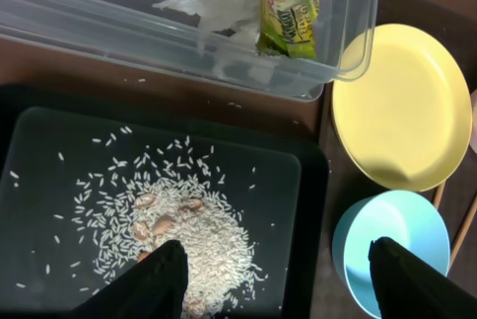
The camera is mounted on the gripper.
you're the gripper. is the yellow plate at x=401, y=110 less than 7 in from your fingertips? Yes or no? No
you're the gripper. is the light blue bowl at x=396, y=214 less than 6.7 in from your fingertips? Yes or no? No
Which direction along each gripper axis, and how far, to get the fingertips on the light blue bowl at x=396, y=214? 5.0 in right / 5.6 in down / 7.7 in forward
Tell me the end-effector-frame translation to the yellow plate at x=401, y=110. 5.7 in right / 2.2 in down / 10.8 in forward
